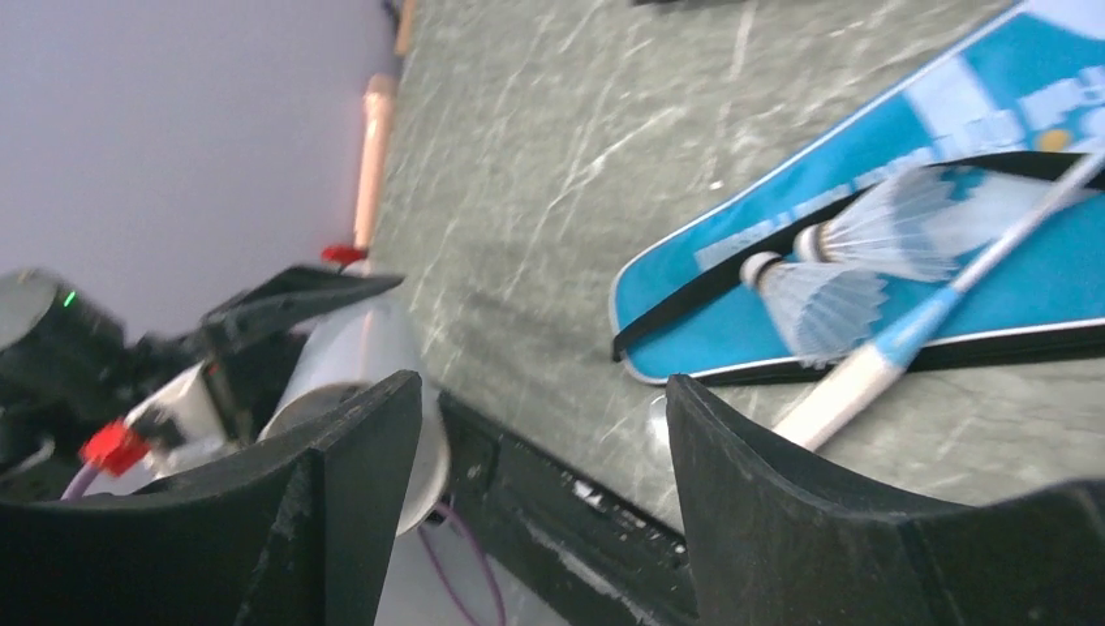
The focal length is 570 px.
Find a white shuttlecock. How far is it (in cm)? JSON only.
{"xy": [822, 296], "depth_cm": 31.0}
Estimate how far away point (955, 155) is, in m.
0.305
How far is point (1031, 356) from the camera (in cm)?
28.4
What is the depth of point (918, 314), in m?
0.301
